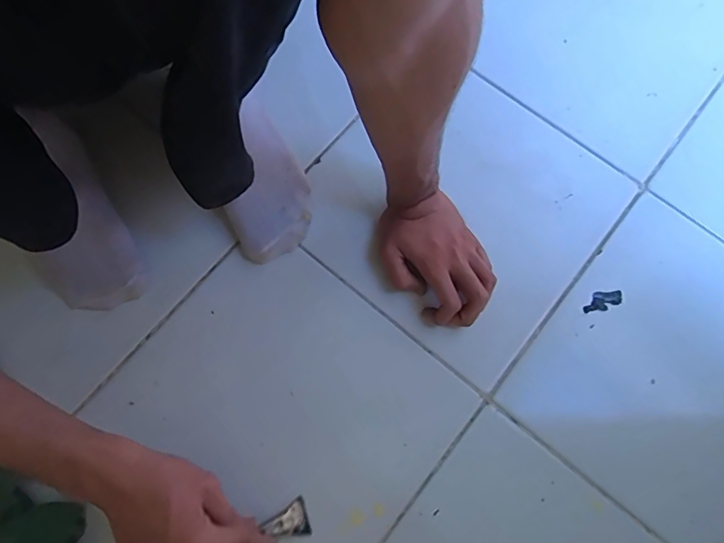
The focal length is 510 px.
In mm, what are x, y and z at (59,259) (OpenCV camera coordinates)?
(-306, -12, 498)

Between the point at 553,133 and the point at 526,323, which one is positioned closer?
the point at 526,323

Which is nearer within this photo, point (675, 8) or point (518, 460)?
point (518, 460)

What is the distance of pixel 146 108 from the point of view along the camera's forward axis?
20.88 inches

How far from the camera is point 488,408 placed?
0.506 metres

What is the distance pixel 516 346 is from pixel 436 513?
181mm

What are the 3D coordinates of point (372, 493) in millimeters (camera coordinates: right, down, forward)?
(9, 209, 479)

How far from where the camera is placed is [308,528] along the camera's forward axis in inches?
18.37

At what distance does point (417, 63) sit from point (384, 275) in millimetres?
271

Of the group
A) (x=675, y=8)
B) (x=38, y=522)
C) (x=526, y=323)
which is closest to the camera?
(x=38, y=522)

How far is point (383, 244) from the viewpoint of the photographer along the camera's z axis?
52.4 cm

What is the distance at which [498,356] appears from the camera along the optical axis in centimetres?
52.3

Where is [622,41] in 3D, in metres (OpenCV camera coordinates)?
(0.324, -0.287, 0.651)

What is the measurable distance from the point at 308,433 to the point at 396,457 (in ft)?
0.287

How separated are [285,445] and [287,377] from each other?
65mm

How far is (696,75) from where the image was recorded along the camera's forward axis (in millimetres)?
624

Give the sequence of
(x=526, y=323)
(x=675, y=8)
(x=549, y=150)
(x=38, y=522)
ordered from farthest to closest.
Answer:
1. (x=675, y=8)
2. (x=549, y=150)
3. (x=526, y=323)
4. (x=38, y=522)

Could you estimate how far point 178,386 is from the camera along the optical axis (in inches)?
19.58

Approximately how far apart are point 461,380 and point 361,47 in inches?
13.64

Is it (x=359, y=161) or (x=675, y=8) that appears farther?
(x=675, y=8)

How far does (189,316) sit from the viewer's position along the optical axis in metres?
0.511

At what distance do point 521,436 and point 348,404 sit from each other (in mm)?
170

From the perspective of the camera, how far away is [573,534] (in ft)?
1.572
